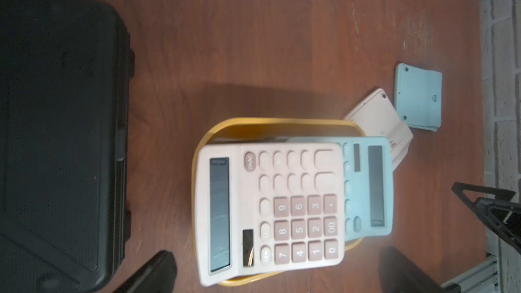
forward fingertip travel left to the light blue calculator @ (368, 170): 16.5 cm
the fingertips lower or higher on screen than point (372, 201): lower
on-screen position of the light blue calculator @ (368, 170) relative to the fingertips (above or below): above
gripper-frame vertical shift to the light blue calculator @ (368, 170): 7.8 cm down
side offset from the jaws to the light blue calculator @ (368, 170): 11.5 cm to the right
